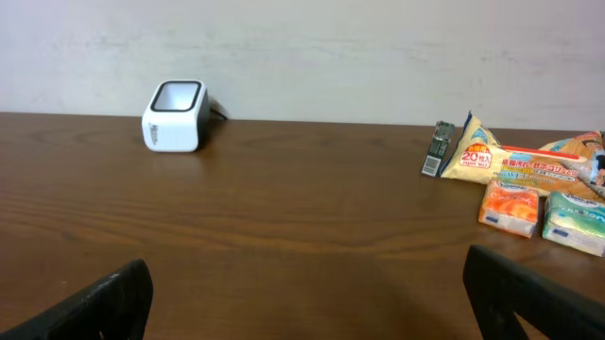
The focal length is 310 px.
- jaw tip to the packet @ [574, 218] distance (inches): 14.9
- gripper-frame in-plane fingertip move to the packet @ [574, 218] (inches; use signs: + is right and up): [11.6, -4.5]
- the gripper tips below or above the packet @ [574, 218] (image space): below
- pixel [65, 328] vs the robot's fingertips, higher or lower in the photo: lower
